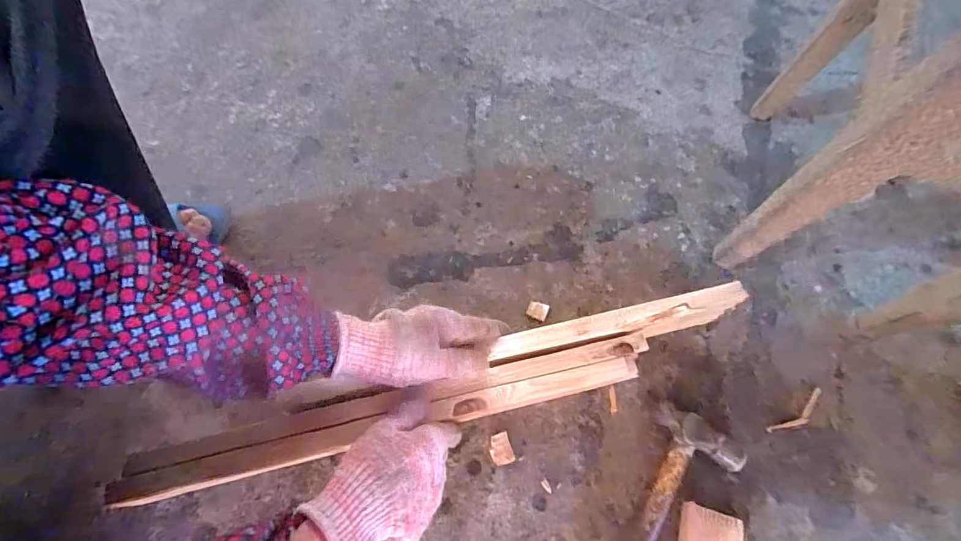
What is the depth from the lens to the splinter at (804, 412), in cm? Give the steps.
Edge pixels: (767, 432), (821, 389)
Real size across the line of sight ≈ 7.4 cm
Size in the image = sqrt((821 - 767)^2 + (432 - 389)^2) = 69 px
Focal length ≈ 440 px
Depth = focal length * real size / size in the image = 440 * 7.4 / 69 = 47.2 cm
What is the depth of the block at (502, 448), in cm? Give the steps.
Edge pixels: (495, 434), (505, 465)
Real size across the line of sight ≈ 3.2 cm
Size in the image = sqrt((505 - 495)^2 + (465 - 434)^2) = 33 px
Depth = focal length * real size / size in the image = 440 * 3.2 / 33 = 42.7 cm
